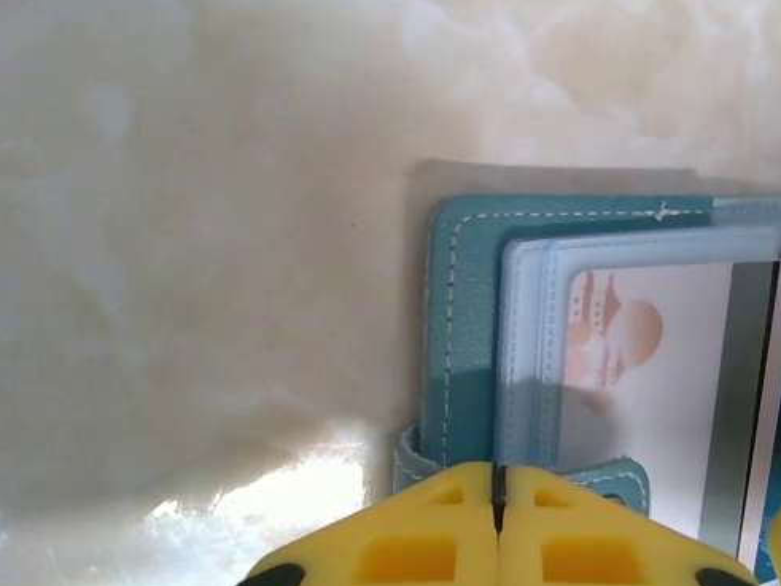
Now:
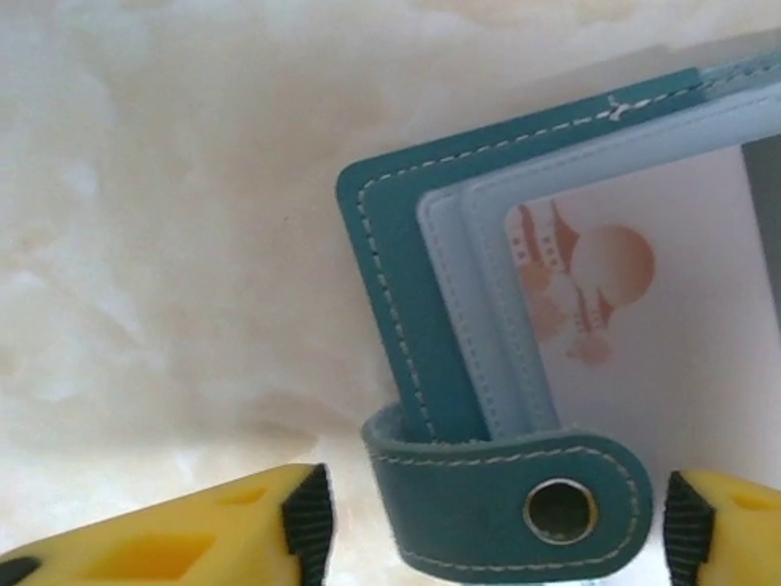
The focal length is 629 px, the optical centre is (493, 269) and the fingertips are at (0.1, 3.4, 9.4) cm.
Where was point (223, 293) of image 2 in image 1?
[251, 290]
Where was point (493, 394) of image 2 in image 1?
[514, 429]
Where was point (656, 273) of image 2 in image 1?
[659, 346]
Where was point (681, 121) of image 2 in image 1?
[704, 235]
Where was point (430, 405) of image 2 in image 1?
[451, 435]
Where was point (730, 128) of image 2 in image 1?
[729, 248]
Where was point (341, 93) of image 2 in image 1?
[448, 120]
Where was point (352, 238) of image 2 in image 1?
[433, 265]
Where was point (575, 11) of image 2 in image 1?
[639, 122]
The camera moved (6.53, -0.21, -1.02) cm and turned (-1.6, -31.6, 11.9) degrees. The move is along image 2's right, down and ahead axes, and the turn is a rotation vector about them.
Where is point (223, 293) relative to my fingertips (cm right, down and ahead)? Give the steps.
Same point in image 1: (251, 290)
Lens distortion: small
Corrected for the turn = (251, 290) rotated by (1.6, 31.6, -11.9) degrees = (615, 283)
Shift in x = 615 - 223 = 392 px
Pixels from centre = 615 - 493 = 122 px
Depth = (focal length * move right - pixels from centre * move ahead) / shift = (629 * 6.53 - 122 * (-1.02)) / 392 = (4107.37 - (-124.44)) / 392 = 4231.81 / 392 = 10.8 cm
Right of the camera = (x - centre x) * depth / focal length = (223 - 493) * 10.8 / 629 = -4.6 cm
Down from the camera = (y - centre y) * depth / focal length = (293 - 269) * 10.8 / 629 = 0.4 cm
From the fingertips = (right, down, depth) - fingertips = (-4.6, 0.4, 10.8) - (0.1, 3.4, 9.4) = (-4.7, -3.0, 1.4) cm
Between the fingers? no
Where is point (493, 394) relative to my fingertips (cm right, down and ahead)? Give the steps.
Same point in image 1: (514, 429)
Lens distortion: small
Corrected for the turn = (514, 429) rotated by (1.6, 31.6, -11.9) degrees = (947, 391)
Shift in x = 947 - 493 = 454 px
Pixels from centre = 947 - 493 = 454 px
Depth = (focal length * move right - pixels from centre * move ahead) / shift = (629 * 6.53 - 454 * (-1.02)) / 454 = (4107.37 - (-463.08)) / 454 = 4570.45 / 454 = 10.1 cm
Right of the camera = (x - centre x) * depth / focal length = (493 - 493) * 10.1 / 629 = 0.0 cm
Down from the camera = (y - centre y) * depth / focal length = (394 - 269) * 10.1 / 629 = 2.0 cm
From the fingertips = (right, down, depth) - fingertips = (0.0, 2.0, 10.1) - (0.1, 3.4, 9.4) = (-0.1, -1.4, 0.7) cm
Between the fingers? maybe
